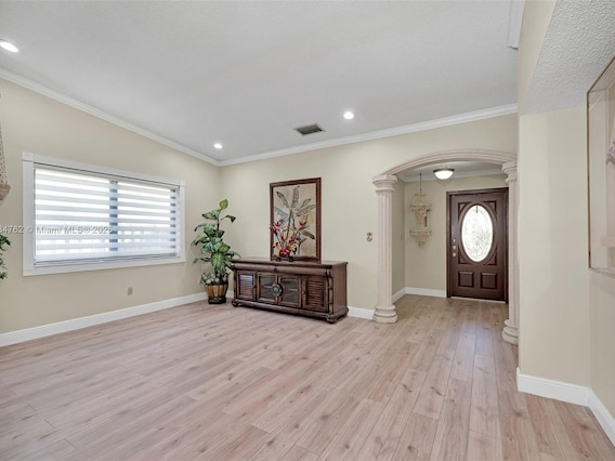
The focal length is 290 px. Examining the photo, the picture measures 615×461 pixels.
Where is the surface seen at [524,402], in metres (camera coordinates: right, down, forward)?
(1.66, 1.31, 2.10)

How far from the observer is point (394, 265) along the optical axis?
5509 mm

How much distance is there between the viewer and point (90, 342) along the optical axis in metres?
3.54

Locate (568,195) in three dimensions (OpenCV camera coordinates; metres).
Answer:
(2.01, -0.27, 2.11)

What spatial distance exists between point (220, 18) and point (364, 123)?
224cm

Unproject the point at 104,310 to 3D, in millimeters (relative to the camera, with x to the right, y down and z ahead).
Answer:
(-2938, 1159, 4310)

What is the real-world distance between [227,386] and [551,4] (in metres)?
3.24

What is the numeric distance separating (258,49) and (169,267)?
3915mm

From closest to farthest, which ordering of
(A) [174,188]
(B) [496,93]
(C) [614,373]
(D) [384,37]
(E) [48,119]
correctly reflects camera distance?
(C) [614,373], (D) [384,37], (B) [496,93], (E) [48,119], (A) [174,188]

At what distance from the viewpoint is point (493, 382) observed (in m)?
2.40

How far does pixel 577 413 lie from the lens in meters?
1.94

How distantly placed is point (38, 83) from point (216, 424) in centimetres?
443

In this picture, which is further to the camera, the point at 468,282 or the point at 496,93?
the point at 468,282

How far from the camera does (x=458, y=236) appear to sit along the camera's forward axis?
5674 millimetres

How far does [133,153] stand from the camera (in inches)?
185

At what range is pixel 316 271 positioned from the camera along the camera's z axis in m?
4.24

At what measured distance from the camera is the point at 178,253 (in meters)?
5.31

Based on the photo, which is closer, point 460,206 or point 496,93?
point 496,93

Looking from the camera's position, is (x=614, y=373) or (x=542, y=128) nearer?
(x=614, y=373)

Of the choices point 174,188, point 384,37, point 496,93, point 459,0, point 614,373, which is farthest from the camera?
point 174,188

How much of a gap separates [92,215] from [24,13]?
2.49 m

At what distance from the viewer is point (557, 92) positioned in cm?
194

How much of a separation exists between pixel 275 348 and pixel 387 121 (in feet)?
10.7
